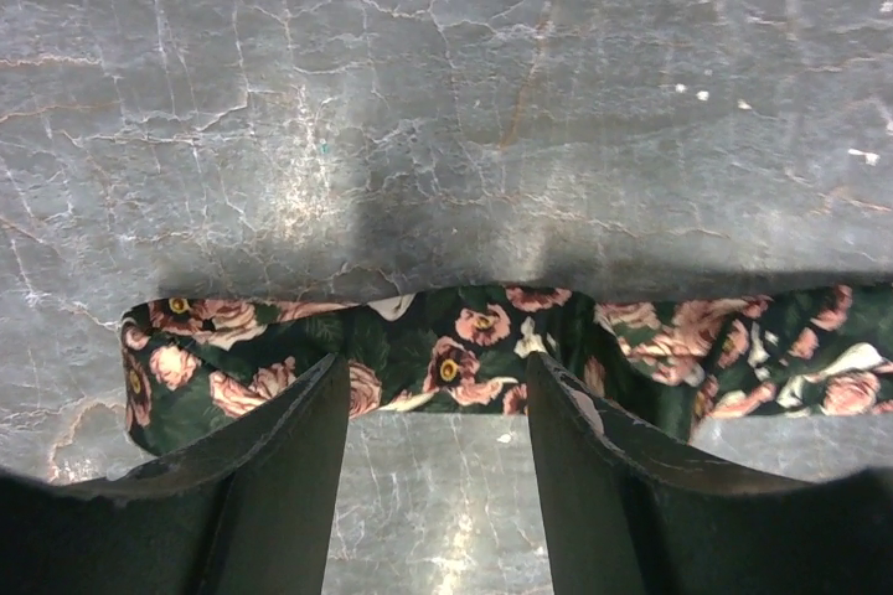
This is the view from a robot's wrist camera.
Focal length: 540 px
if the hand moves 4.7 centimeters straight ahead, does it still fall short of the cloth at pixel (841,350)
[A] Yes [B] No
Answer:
B
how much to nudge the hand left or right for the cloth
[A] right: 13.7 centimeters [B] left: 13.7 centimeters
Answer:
A
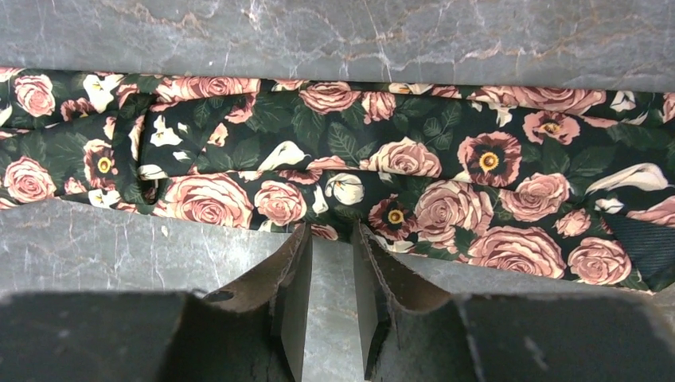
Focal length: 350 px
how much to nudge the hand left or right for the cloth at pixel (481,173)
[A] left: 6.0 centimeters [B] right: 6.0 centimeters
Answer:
B
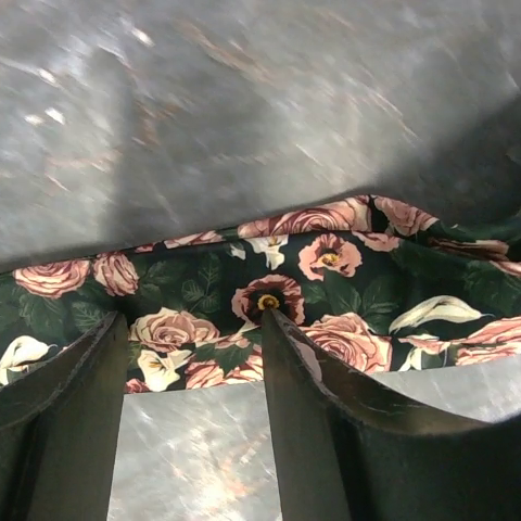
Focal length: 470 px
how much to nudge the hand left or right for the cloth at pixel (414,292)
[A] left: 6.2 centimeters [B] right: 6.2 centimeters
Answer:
B
